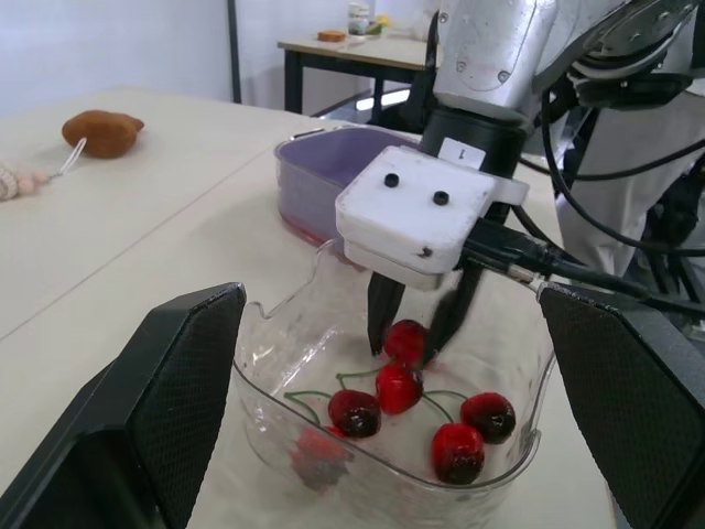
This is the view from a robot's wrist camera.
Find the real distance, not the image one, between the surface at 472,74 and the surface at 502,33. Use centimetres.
Roughly 2 centimetres.
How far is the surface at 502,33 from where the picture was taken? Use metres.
I'd estimate 0.17 metres.
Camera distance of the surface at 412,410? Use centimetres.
25 centimetres from the camera.
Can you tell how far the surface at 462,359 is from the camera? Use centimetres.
Around 28 centimetres.
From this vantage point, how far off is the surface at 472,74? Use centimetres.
Somewhere near 18 centimetres.
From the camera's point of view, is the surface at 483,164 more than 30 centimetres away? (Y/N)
N
